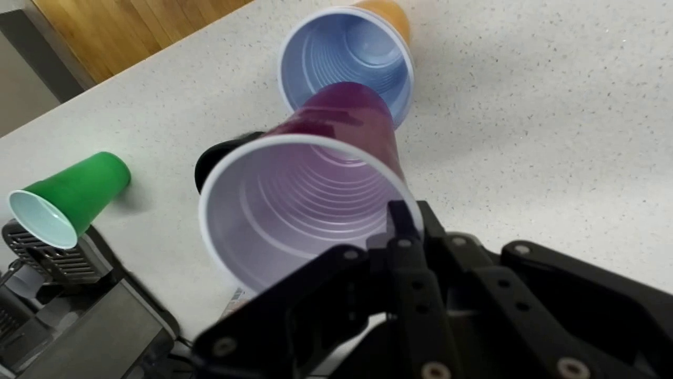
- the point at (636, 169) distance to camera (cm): 36
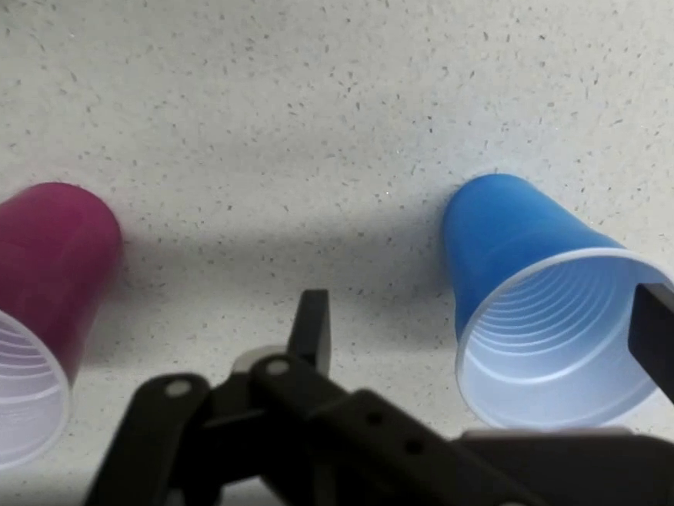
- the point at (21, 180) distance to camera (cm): 30
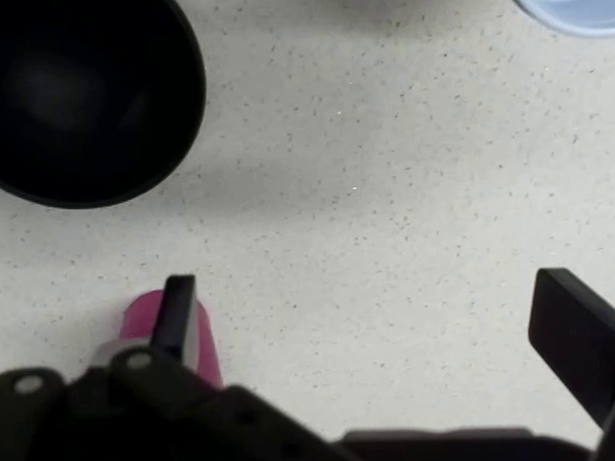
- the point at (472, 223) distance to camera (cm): 42
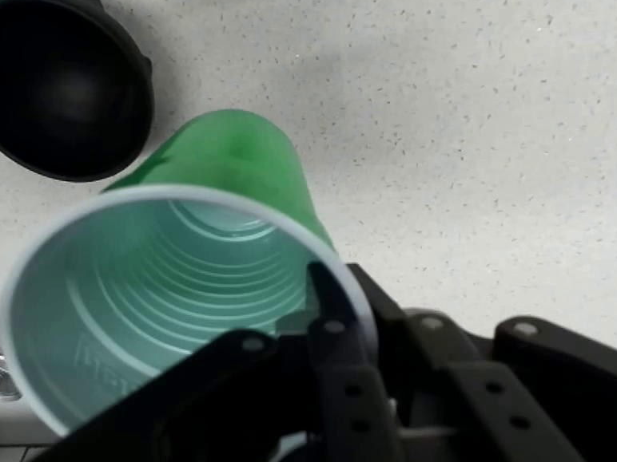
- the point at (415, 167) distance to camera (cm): 43
